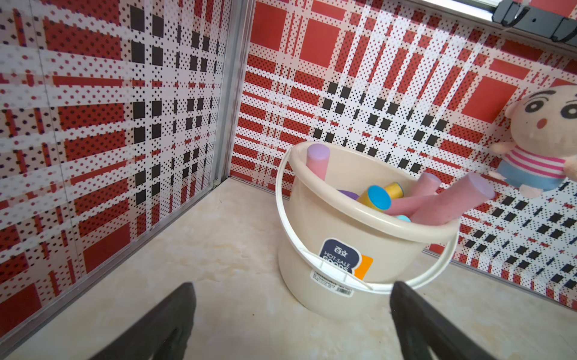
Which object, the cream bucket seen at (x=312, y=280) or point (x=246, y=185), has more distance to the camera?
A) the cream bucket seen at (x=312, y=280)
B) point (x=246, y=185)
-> B
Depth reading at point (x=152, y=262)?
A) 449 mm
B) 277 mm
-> B
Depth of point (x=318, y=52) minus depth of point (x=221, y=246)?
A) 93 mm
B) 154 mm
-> A
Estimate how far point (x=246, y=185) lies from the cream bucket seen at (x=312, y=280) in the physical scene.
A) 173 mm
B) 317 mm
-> B
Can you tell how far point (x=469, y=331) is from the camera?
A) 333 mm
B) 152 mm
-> A
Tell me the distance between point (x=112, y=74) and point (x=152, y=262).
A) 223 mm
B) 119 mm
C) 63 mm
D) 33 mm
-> A
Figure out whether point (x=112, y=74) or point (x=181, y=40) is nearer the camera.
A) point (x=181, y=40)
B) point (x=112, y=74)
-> B
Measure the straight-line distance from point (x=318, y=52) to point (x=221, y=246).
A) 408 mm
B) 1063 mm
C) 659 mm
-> A
